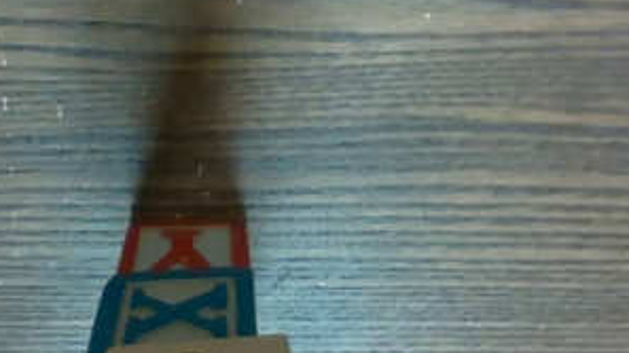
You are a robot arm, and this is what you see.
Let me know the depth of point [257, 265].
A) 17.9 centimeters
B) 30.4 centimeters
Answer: A
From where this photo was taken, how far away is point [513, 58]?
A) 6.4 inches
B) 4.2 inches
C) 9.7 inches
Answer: A
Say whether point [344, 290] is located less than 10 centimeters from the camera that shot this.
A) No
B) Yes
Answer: A
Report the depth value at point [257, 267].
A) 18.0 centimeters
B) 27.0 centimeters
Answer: A
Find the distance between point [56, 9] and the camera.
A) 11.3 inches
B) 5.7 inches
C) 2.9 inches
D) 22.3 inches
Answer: B
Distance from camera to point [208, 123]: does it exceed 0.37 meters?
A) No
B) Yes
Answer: A
